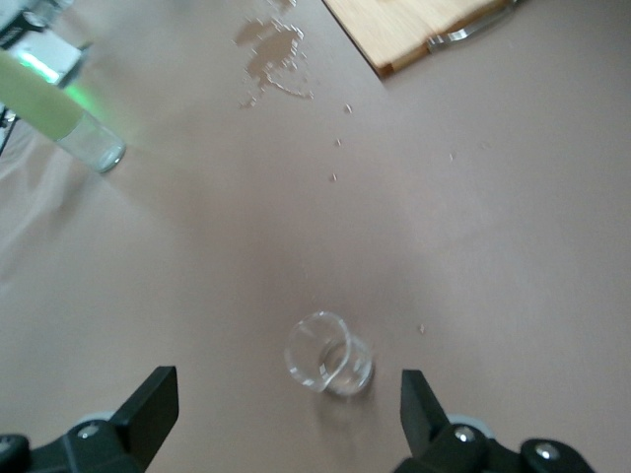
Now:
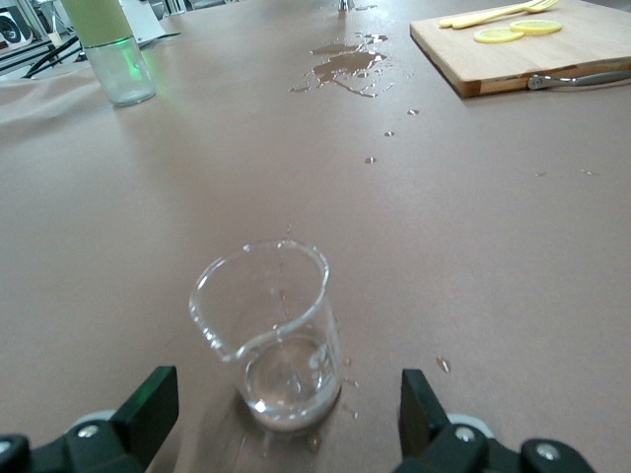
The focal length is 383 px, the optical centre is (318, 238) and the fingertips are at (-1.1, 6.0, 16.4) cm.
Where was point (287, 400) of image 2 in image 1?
[350, 379]
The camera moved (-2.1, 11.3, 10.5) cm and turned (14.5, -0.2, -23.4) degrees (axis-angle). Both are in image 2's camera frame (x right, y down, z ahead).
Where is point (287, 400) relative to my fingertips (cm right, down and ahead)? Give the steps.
Match in image 1: (350, 379)
Lens distortion: small
Without the rotation = (350, 379) rotated by (-14.5, 0.2, 23.4) degrees = (267, 502)
Parallax in y = 502 - 400 = 102 px
Pixels from centre = 502 - 238 = 264 px
Depth = (focal length * move down - pixels from centre * move ahead) / parallax = (383 * 11.3 - 264 * 10.5) / 102 = (4327.9 - 2772) / 102 = 1555.9 / 102 = 15.3 cm
Right of the camera = (x - centre x) * depth / focal length = (287 - 318) * 15.3 / 383 = -1.2 cm
Down from the camera = (y - centre y) * depth / focal length = (400 - 238) * 15.3 / 383 = 6.5 cm
Offset = (right, down, depth) - fingertips = (-1.2, 6.5, 15.3) - (-1.1, 6.0, 16.4) = (-0.1, 0.5, -1.1) cm
Would closing now pinch that exact spot? yes
